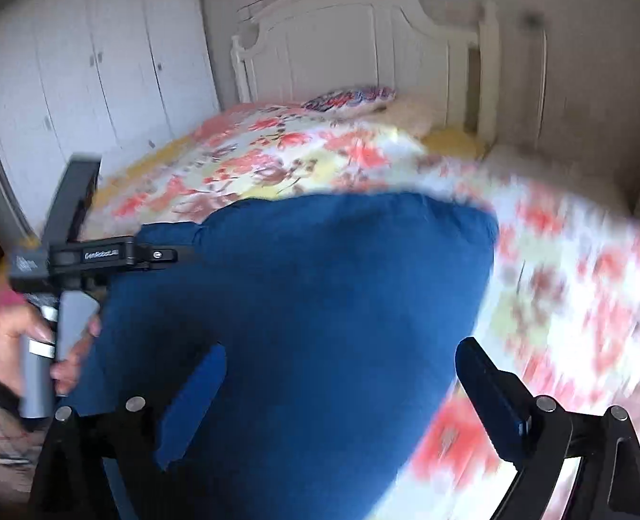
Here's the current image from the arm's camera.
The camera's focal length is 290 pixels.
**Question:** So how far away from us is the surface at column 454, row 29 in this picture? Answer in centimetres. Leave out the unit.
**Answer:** 75.2

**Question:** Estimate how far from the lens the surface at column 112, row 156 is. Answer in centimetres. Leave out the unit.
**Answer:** 166.2

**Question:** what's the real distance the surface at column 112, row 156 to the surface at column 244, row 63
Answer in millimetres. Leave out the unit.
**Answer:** 1145

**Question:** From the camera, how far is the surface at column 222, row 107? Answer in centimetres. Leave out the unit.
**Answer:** 197.7

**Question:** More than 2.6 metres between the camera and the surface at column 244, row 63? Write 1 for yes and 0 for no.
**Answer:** 0

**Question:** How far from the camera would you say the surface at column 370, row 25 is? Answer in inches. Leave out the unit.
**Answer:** 37.3

